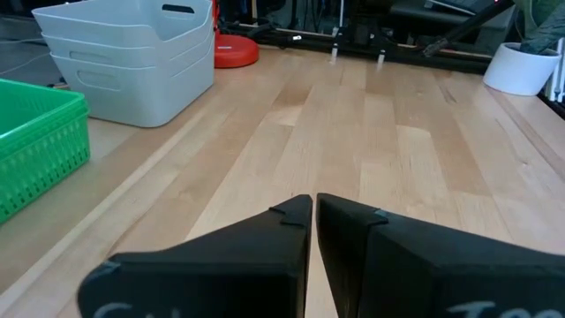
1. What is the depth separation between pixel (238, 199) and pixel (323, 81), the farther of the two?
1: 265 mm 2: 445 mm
1: 265 mm
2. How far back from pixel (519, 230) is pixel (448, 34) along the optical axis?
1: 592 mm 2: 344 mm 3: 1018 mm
2: 344 mm
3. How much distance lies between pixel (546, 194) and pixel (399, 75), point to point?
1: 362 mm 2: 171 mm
1: 362 mm
